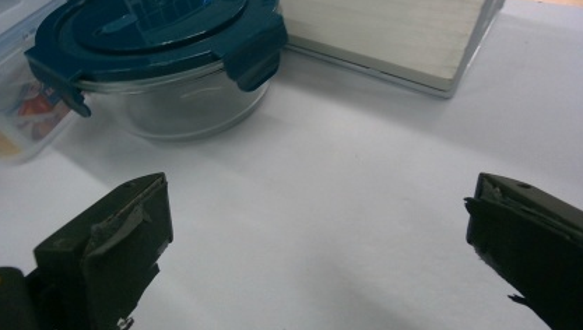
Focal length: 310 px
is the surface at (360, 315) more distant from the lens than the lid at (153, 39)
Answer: Nope
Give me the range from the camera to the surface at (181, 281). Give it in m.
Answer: 0.15 metres
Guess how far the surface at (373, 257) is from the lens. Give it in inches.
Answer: 6 inches
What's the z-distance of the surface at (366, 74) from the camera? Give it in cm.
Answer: 24 centimetres
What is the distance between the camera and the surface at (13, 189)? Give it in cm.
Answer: 19 centimetres
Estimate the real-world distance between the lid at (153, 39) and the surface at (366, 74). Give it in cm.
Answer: 16 centimetres
